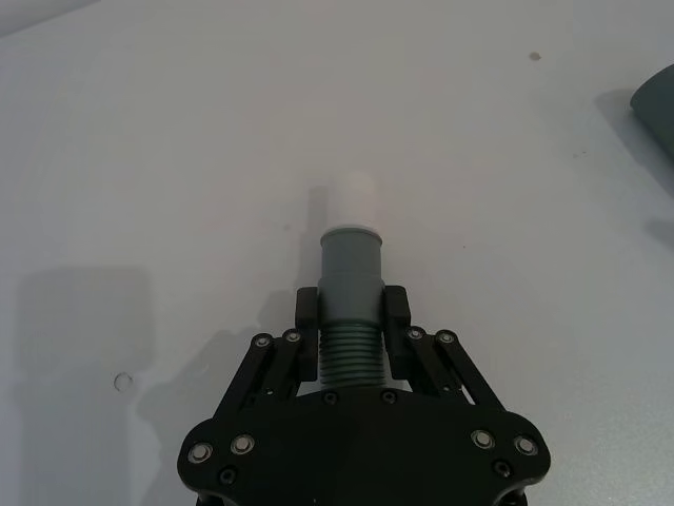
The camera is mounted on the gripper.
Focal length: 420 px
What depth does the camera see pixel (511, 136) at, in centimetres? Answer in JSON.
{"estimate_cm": 20.8}
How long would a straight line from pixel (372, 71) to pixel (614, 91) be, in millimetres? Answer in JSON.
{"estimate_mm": 133}
